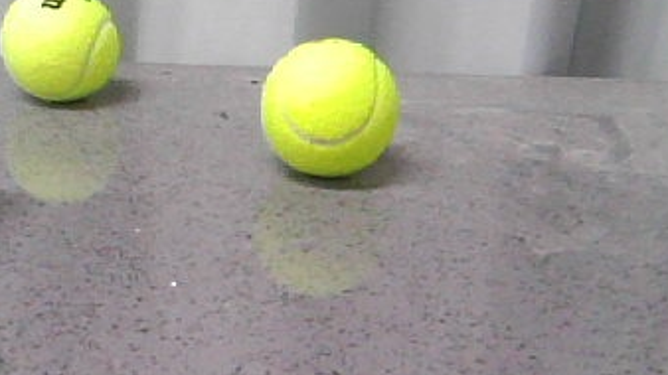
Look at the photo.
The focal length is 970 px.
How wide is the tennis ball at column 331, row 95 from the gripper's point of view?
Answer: About 2.5 inches across.
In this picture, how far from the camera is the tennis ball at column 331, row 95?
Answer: Estimated at 17.5 inches.
